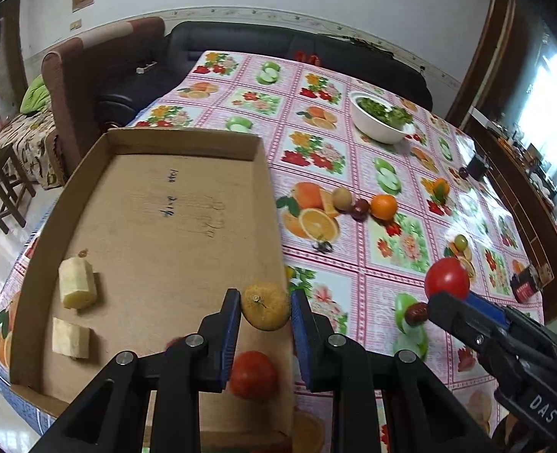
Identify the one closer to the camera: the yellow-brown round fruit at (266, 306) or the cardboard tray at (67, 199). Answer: The yellow-brown round fruit.
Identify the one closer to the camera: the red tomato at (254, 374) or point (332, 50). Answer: The red tomato at (254, 374).
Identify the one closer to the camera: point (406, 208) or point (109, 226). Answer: Point (109, 226).
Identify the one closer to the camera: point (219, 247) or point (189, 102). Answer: Point (219, 247).
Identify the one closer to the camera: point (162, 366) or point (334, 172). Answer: Point (162, 366).
